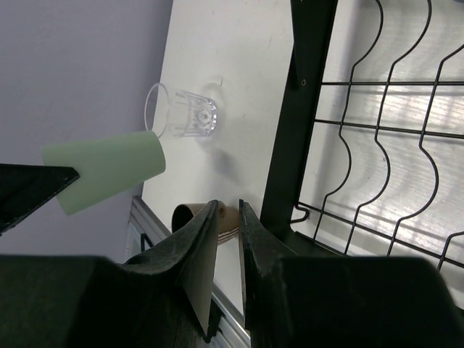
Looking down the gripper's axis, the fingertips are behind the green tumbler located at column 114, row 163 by 0.141m.
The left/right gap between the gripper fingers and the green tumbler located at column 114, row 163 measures 0.141m to the left.
